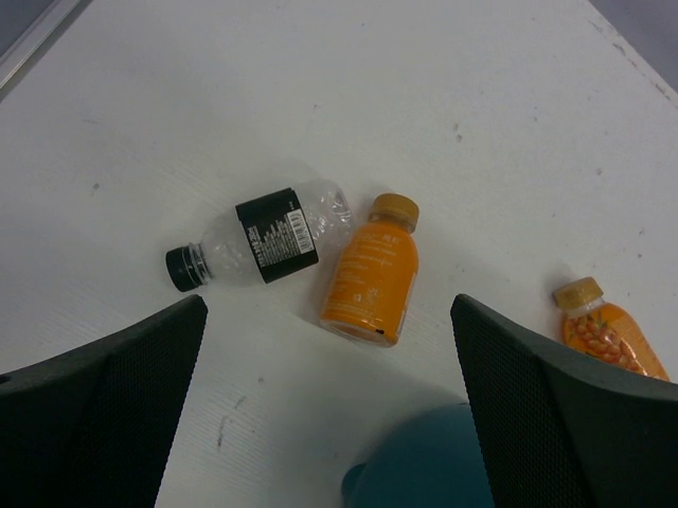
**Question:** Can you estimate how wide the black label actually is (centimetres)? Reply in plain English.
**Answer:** The black label has a width of 4.1 cm.

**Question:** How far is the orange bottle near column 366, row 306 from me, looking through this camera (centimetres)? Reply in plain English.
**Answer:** From the lens, the orange bottle near column 366, row 306 is about 29.4 cm away.

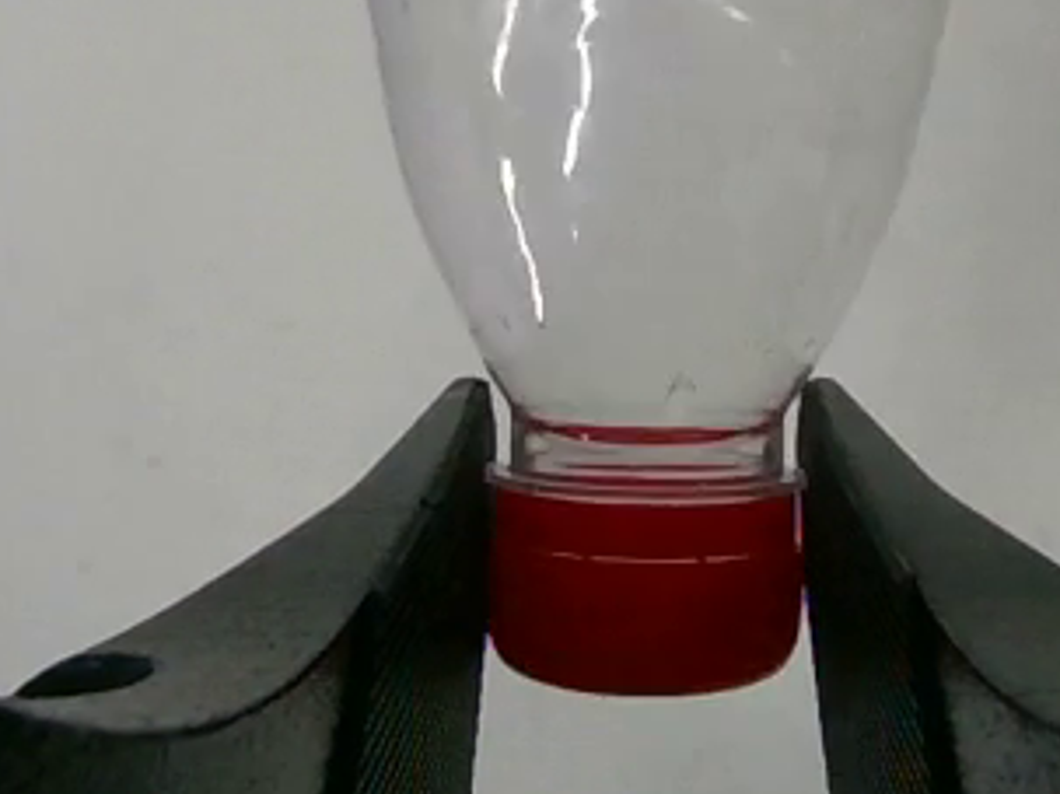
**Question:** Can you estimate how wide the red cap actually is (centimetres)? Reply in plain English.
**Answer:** The red cap has a width of 1.7 cm.

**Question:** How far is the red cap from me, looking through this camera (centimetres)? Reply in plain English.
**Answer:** From the lens, the red cap is about 11.7 cm away.

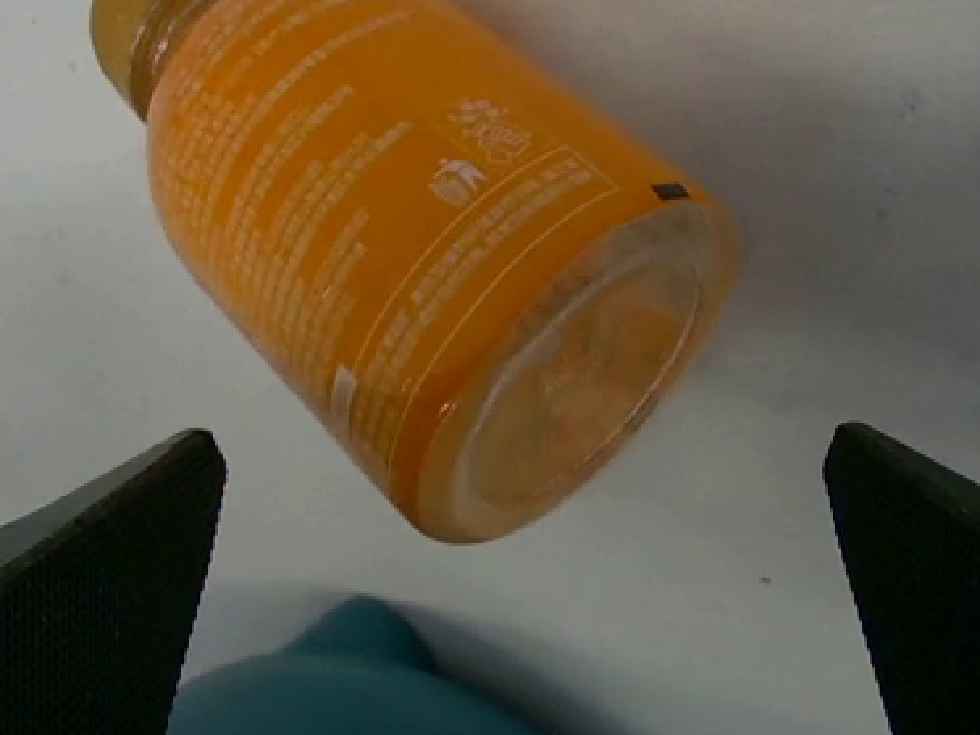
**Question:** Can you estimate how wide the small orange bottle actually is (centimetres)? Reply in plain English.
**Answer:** The small orange bottle has a width of 5.6 cm.

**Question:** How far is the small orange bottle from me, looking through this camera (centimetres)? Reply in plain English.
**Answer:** From the lens, the small orange bottle is about 12.4 cm away.

